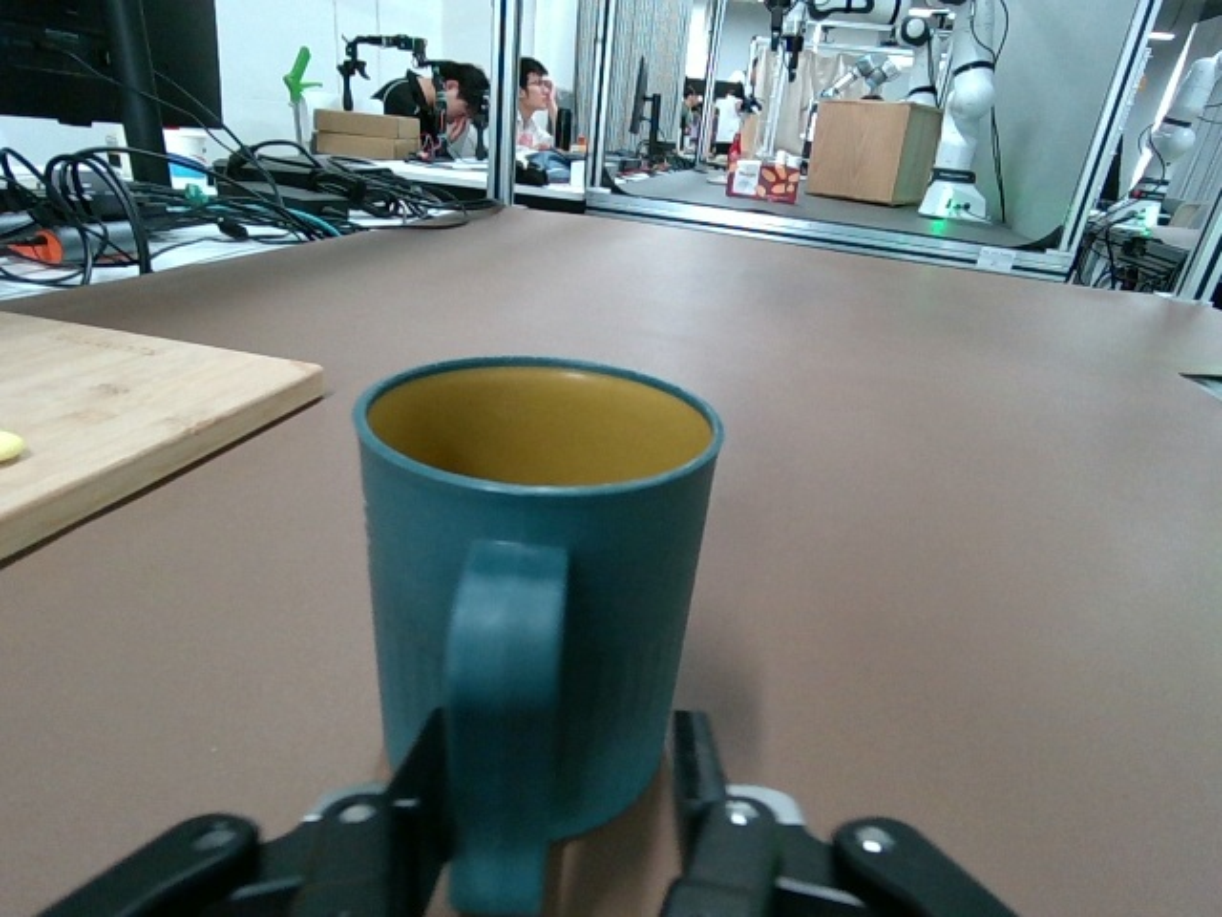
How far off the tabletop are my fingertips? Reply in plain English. I'd estimate 0.028 meters.
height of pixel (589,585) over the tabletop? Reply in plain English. Its height is 0.075 meters.
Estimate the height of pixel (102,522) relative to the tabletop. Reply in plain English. It's 0.000 meters up.
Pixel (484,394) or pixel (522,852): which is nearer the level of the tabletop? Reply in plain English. Pixel (522,852) is lower.
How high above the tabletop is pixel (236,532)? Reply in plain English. It's 0.000 meters up.
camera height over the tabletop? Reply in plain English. It's 0.154 meters up.
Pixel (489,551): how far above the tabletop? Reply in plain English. It's 0.084 meters up.
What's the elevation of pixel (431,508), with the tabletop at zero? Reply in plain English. Its height is 0.088 meters.
